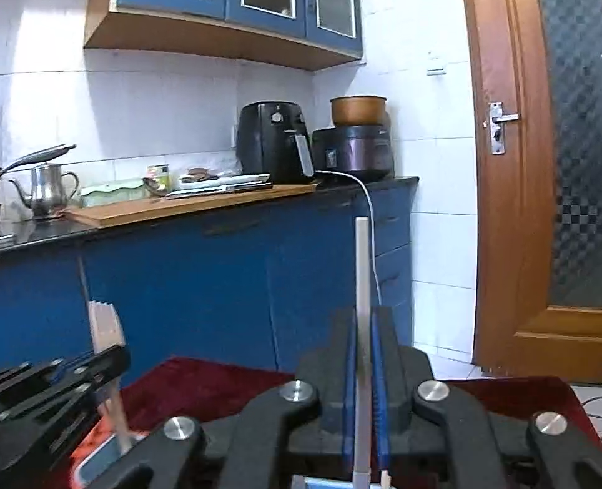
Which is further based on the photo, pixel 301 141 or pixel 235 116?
pixel 235 116

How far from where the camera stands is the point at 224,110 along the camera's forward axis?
140.3cm

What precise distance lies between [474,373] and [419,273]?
0.486 metres

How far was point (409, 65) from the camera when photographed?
1.377 metres

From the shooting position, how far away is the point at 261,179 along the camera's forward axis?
108.0 cm

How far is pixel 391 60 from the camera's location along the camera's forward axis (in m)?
1.429

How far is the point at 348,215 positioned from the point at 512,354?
819mm

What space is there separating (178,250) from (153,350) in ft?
0.746

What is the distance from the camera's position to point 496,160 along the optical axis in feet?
3.755

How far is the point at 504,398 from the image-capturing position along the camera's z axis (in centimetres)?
37.4

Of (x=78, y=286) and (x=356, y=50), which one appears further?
(x=356, y=50)

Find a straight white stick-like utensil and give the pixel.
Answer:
(362,261)

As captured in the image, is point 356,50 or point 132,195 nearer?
point 132,195

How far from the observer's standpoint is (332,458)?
68 millimetres

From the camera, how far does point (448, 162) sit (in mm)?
1363

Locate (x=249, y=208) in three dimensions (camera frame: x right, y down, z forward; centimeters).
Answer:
(-12.7, -8.5, 93.0)

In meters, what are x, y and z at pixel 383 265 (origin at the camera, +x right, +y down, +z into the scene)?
(0.301, 0.080, 1.388)

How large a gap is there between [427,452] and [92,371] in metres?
0.199
